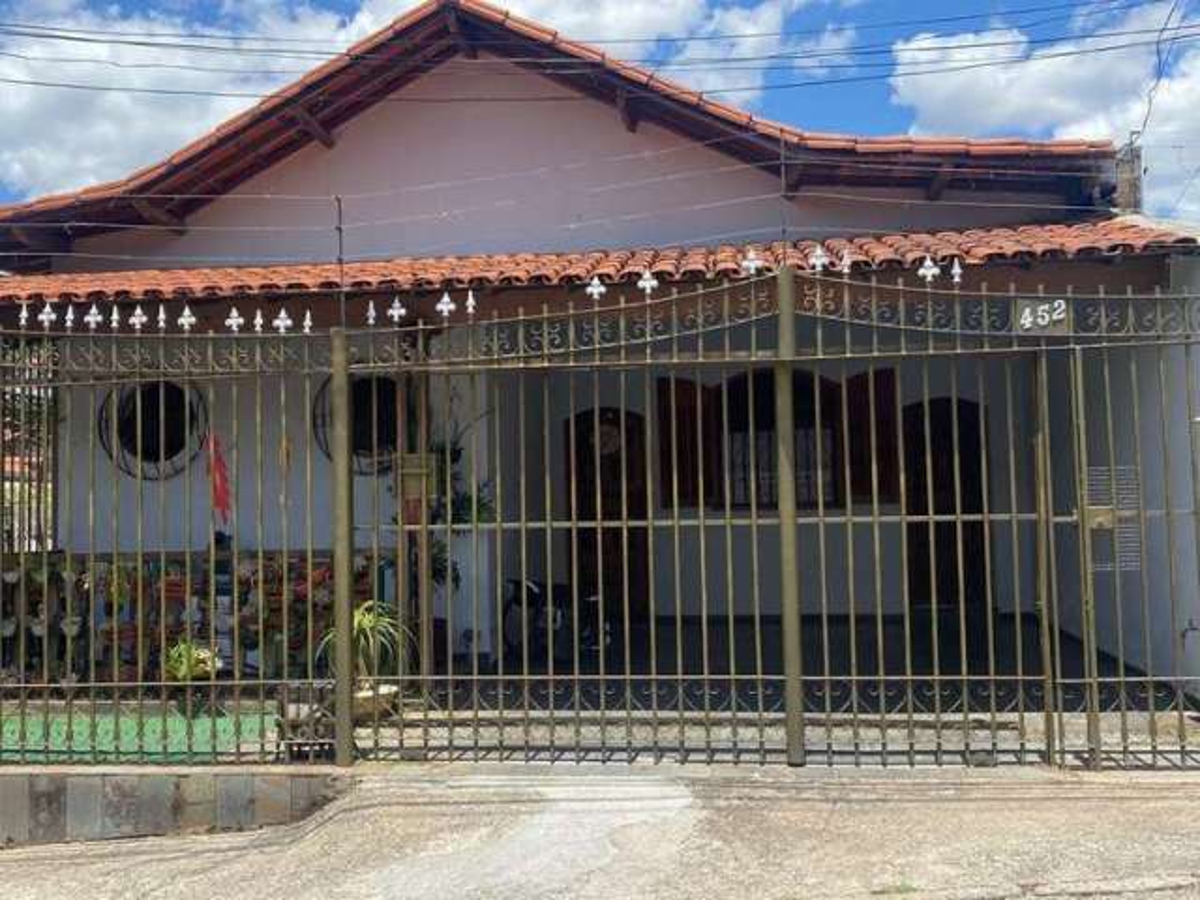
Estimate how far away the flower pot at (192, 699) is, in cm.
675.4
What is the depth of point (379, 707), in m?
5.92
